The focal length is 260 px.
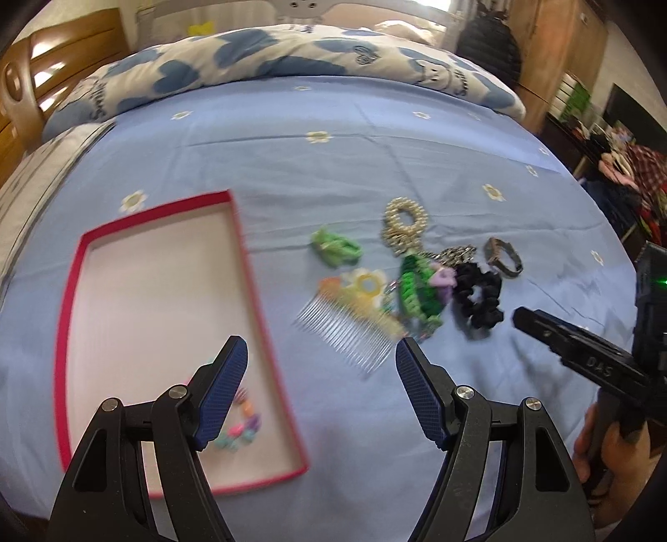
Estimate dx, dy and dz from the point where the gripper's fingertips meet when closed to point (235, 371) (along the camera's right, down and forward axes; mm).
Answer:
(-36, 6, -32)

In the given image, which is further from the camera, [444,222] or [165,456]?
[444,222]

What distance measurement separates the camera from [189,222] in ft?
0.88

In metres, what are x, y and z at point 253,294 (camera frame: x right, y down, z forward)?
(-0.058, 0.017, 0.211)

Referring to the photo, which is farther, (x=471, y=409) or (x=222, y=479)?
(x=222, y=479)

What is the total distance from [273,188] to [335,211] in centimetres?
8.6

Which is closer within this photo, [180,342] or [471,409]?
[471,409]

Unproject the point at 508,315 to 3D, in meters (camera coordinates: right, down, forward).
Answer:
(0.209, 0.046, 0.231)

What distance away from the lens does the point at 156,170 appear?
1.070ft

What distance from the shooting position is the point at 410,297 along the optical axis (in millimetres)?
221

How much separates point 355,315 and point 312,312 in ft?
0.12

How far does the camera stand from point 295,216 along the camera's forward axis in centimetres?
28.9

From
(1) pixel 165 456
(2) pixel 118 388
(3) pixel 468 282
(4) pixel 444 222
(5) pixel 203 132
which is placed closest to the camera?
(1) pixel 165 456

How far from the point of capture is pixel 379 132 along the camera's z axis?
43.2cm

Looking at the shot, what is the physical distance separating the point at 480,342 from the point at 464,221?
0.18 m

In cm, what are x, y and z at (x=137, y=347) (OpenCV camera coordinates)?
(-16.4, 6.5, 18.0)

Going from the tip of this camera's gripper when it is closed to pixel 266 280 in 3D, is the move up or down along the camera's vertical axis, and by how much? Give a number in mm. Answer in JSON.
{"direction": "up", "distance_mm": 30}

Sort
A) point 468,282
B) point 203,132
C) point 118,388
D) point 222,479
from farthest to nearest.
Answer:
point 203,132 > point 468,282 > point 118,388 > point 222,479

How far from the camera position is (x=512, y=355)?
0.662 ft

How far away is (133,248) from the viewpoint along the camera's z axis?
0.24 metres

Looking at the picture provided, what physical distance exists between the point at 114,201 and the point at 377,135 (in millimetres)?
467

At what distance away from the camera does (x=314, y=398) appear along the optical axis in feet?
0.58

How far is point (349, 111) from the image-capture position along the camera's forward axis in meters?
0.48

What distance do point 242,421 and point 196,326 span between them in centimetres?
9.0

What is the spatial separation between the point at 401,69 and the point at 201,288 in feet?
2.91

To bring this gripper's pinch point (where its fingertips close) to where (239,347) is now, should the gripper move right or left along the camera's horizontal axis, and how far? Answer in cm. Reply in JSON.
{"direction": "left", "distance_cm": 3.6}

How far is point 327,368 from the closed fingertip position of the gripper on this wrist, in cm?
7.2
